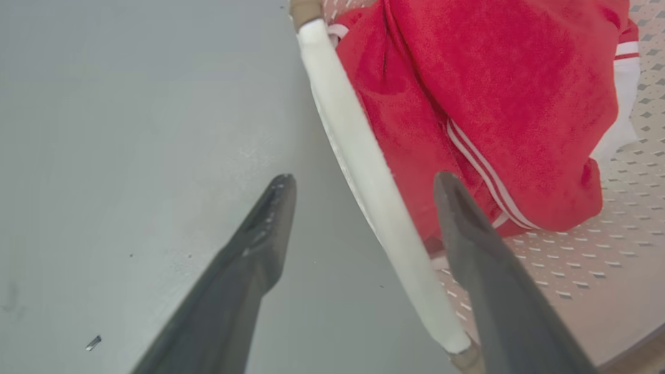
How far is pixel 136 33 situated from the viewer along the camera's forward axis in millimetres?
266

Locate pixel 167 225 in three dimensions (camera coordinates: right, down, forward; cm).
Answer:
(-11.8, 2.7, 26.8)

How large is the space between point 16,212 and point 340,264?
0.748 ft

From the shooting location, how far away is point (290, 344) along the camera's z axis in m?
0.256

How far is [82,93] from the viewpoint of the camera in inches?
10.38

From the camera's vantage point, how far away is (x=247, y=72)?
274 millimetres

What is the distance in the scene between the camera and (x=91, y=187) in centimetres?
26.6

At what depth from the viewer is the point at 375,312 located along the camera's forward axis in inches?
10.09

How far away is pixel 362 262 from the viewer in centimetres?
25.4

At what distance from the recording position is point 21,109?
10.22 inches

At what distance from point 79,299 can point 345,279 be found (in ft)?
0.596

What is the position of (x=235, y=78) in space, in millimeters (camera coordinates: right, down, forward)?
(-74, -84, 274)

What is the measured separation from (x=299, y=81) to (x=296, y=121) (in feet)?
0.105

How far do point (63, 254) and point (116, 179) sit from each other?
62mm

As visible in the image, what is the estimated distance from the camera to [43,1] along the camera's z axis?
0.258 m

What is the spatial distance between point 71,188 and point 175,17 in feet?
0.475

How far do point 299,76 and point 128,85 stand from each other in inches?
4.88

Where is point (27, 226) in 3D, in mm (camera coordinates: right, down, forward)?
(-211, 27, 261)
